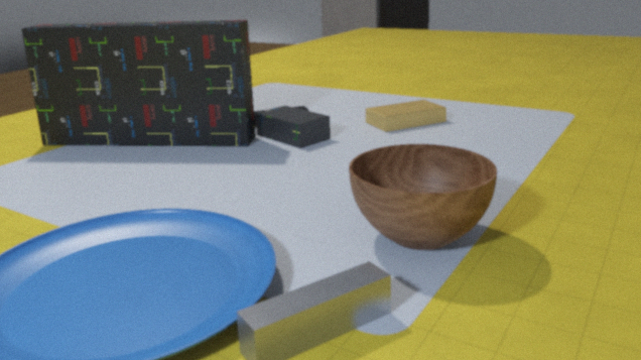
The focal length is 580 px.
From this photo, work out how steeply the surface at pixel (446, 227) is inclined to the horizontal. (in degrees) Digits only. 66
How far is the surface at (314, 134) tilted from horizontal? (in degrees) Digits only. 90
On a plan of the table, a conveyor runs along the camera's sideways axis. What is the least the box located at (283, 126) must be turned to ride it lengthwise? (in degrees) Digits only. 47
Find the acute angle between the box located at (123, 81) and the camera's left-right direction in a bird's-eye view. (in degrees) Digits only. 7
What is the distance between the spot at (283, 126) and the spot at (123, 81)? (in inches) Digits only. 6.1
